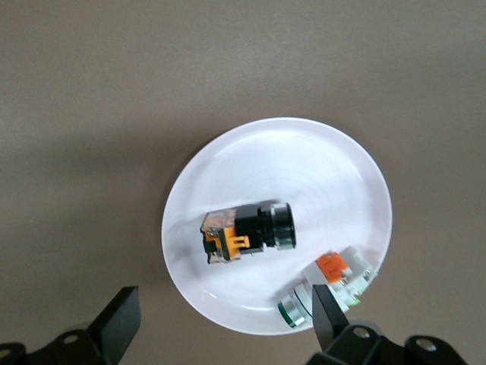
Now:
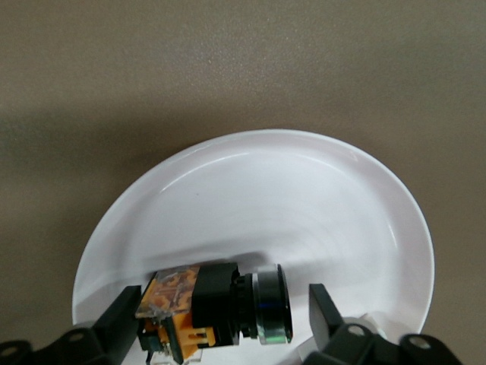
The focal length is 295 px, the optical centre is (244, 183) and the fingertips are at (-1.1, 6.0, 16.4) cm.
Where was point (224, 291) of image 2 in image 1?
[254, 215]
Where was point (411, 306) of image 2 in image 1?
[379, 237]
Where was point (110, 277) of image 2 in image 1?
[180, 216]
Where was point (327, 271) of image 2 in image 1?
[320, 214]
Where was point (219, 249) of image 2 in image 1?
[248, 196]
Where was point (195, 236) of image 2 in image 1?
[233, 188]
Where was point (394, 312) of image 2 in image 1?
[368, 244]
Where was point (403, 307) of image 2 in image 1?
[374, 240]
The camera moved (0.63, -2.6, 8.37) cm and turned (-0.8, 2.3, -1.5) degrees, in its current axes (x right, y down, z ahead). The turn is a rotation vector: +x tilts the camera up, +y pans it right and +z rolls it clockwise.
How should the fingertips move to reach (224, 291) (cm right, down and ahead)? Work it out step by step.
Same point in image 1: (254, 215)
Lens distortion: small
Corrected for the turn = (254, 215) rotated by (0.8, -2.3, 1.5) degrees = (241, 211)
Shift in y = 211 - 291 = -80 px
Pixels from centre = 211 - 183 = 28 px
Depth = (focal length × move down - pixels from centre × move ahead) / shift = (295 × (-2.6) - 28 × 8.37) / (-80) = (-767 - 234.36) / (-80) = -1001.36 / (-80) = 12.5 cm
Right of the camera = (x - centre x) × depth / focal length = (224 - 244) × 12.5 / 295 = -0.8 cm
Down from the camera = (y - centre y) × depth / focal length = (291 - 183) × 12.5 / 295 = 4.6 cm
Offset = (right, down, depth) - fingertips = (-0.8, 4.6, 12.5) - (-1.1, 6.0, 16.4) = (0.3, -1.4, -3.9) cm
Between the fingers? no
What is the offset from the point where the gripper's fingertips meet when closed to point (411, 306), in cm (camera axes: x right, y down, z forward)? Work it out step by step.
Same point in image 1: (379, 237)
Lens distortion: small
Corrected for the turn = (379, 237) rotated by (0.8, -2.3, 1.5) degrees = (363, 235)
Shift in y = 235 - 306 = -71 px
Pixels from centre = 235 - 183 = 52 px
Depth = (focal length × move down - pixels from centre × move ahead) / shift = (295 × (-2.6) - 52 × 8.37) / (-71) = (-767 - 435.24) / (-71) = -1202.24 / (-71) = 16.9 cm
Right of the camera = (x - centre x) × depth / focal length = (411 - 244) × 16.9 / 295 = 9.6 cm
Down from the camera = (y - centre y) × depth / focal length = (306 - 183) × 16.9 / 295 = 7.0 cm
Offset = (right, down, depth) - fingertips = (9.6, 7.0, 16.9) - (-1.1, 6.0, 16.4) = (10.7, 1.0, 0.5) cm
Between the fingers? no
